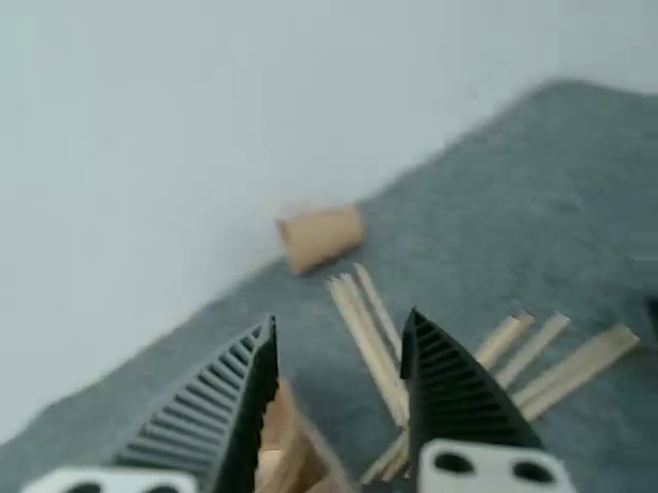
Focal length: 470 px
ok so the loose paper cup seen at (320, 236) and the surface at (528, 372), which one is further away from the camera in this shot the loose paper cup seen at (320, 236)
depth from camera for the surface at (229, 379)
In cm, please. 10.2 cm
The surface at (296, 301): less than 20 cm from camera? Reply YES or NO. NO
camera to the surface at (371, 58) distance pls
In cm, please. 52.2 cm
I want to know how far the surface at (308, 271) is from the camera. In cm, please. 43.9 cm
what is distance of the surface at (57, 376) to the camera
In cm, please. 48.9 cm
